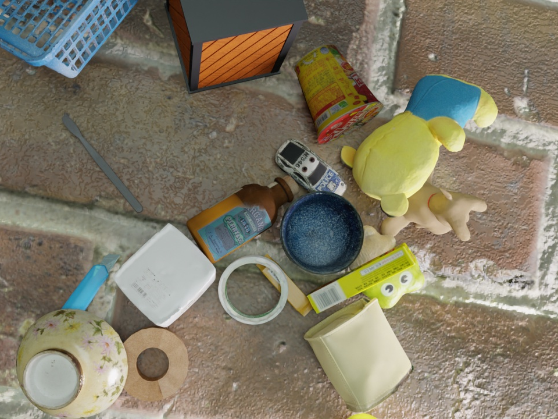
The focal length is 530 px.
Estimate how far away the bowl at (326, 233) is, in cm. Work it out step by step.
Opposite edges: (279, 232), (363, 232)
Actual span ~ 11.6 cm
Span in the image = 363 - 279 = 84 px
Depth = focal length * actual span / span in the image = 530 * 11.6 / 84 = 73.2 cm
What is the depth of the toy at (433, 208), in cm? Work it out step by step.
Opposite edges: (380, 232), (486, 204)
Actual span ~ 15.4 cm
Span in the image = sqrt((486 - 380)**2 + (232 - 204)**2) = 110 px
Depth = focal length * actual span / span in the image = 530 * 15.4 / 110 = 74.2 cm
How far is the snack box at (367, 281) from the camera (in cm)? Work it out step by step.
Opposite edges: (313, 308), (414, 255)
Actual span ~ 15.4 cm
Span in the image = sqrt((414 - 313)**2 + (308 - 255)**2) = 114 px
Depth = focal length * actual span / span in the image = 530 * 15.4 / 114 = 71.6 cm
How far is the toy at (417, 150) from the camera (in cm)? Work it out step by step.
Opposite edges: (474, 84), (366, 195)
Actual span ~ 21.3 cm
Span in the image = sqrt((474 - 366)**2 + (195 - 84)**2) = 155 px
Depth = focal length * actual span / span in the image = 530 * 21.3 / 155 = 72.8 cm
